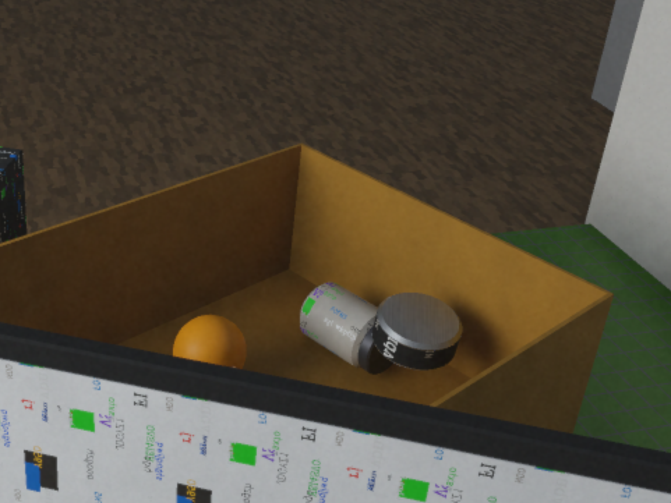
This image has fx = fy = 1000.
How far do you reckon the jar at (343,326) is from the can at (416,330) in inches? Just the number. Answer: 3.7
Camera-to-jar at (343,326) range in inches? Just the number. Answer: 41.2
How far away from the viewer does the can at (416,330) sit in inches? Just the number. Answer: 38.7
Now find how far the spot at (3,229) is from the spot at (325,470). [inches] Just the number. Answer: 28.9
